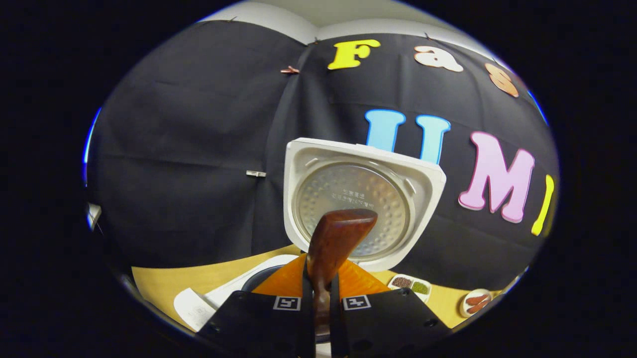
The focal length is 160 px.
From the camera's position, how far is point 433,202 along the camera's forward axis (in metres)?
0.17

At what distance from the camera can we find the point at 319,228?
0.09 m

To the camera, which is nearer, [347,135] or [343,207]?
[343,207]

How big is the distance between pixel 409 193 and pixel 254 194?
0.77m

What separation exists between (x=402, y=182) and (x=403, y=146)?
0.39 m

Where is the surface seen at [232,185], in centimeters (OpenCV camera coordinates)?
(-46.1, 1.3, 75.4)

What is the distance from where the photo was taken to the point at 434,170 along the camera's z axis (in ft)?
0.52

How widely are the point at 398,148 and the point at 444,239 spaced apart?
1.398 ft

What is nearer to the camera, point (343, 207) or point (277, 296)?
point (277, 296)

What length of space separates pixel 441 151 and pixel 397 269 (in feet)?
1.79

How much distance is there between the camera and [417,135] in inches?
18.50

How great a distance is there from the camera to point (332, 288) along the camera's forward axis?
0.262 feet

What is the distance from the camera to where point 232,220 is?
79.7 cm

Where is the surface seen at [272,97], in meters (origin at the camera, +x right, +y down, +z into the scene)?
(-0.254, -0.532, 0.731)

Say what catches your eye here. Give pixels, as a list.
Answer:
- white paper [195, 309]
- small round dish [476, 301]
- divided dish [411, 285]

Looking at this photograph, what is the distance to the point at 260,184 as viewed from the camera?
75.7 cm

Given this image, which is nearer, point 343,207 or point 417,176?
point 417,176

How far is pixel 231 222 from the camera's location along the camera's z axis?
0.80 metres
